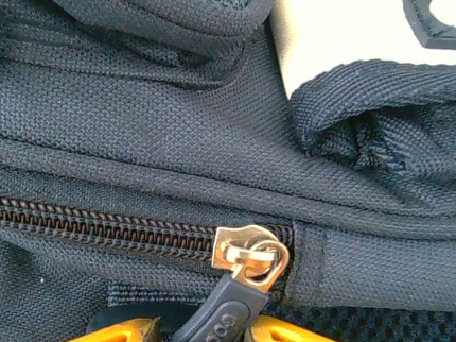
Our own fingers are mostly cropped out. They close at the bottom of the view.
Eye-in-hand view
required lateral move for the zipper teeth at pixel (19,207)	left
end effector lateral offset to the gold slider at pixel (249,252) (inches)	0.4 to the right
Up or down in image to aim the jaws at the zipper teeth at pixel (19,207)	up
